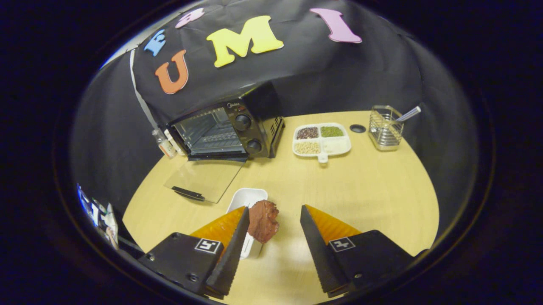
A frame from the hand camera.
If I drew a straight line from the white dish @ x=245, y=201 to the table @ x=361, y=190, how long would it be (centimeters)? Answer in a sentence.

The actual distance between the white dish @ x=245, y=201 and the table @ x=361, y=190 is close to 23.5 cm.

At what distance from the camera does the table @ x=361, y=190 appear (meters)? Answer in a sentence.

The estimated depth of the table @ x=361, y=190 from the camera is 0.236 m.

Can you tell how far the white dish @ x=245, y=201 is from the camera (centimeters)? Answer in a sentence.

Looking through the camera, the white dish @ x=245, y=201 is about 25.7 cm away.

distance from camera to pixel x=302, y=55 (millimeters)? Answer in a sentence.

Pixel x=302, y=55 has a depth from the camera of 401 mm.

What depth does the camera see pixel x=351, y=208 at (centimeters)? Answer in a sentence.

Measured from the camera, pixel x=351, y=208 is 21.7 cm away.

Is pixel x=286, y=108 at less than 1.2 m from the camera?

Yes

